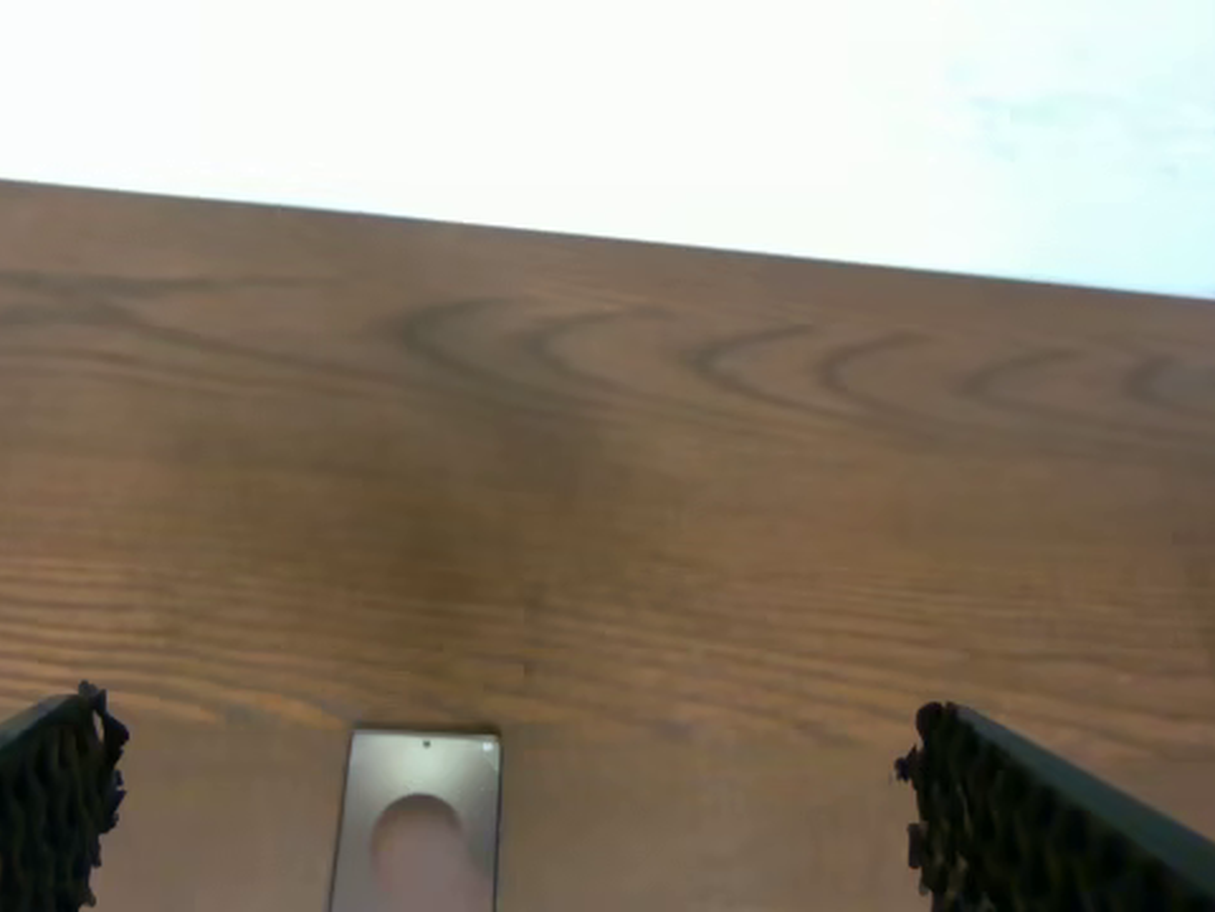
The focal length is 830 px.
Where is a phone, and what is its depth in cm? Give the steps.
Pixel: (418, 822)
Opposite edges: (339, 819), (498, 826)
Span in the image = √((498 − 339)² + (826 − 819)²) = 159 px
Physical span ≈ 7.6 cm
Depth = focal length × physical span ÷ span in the image = 830 × 7.6 ÷ 159 = 39.7 cm
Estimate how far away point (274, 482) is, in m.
0.474
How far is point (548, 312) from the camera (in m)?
0.557
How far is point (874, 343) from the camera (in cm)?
57.8
